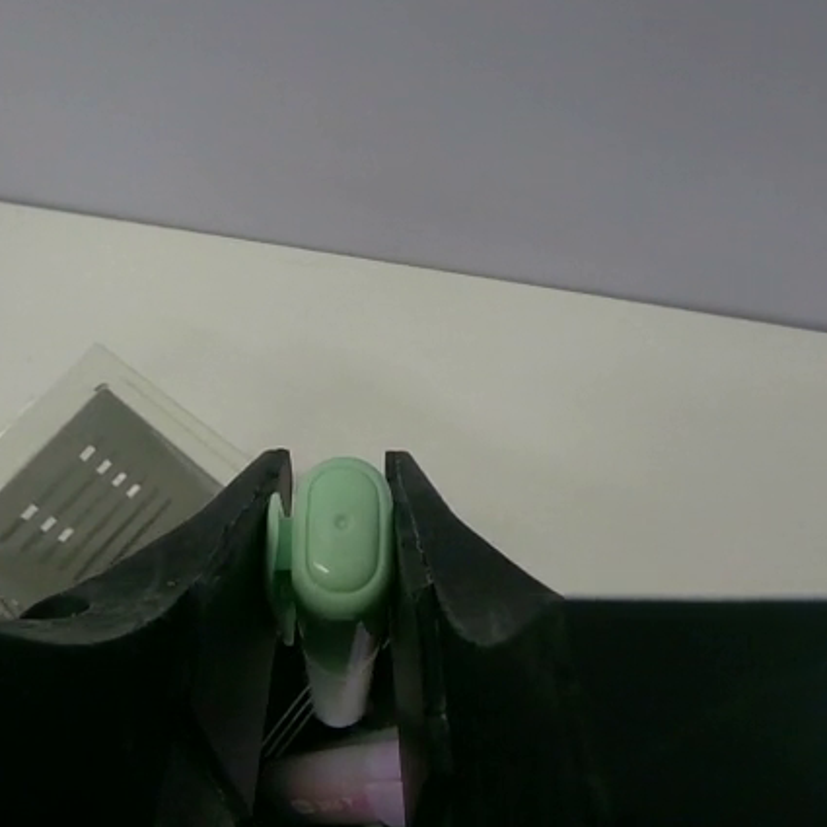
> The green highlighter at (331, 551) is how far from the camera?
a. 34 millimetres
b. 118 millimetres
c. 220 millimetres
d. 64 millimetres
b. 118 millimetres
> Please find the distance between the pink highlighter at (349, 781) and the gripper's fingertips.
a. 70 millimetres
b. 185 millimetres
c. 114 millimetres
c. 114 millimetres
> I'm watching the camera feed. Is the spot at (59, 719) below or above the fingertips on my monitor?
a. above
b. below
b. below
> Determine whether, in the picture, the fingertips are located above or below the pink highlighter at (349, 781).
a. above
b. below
a. above
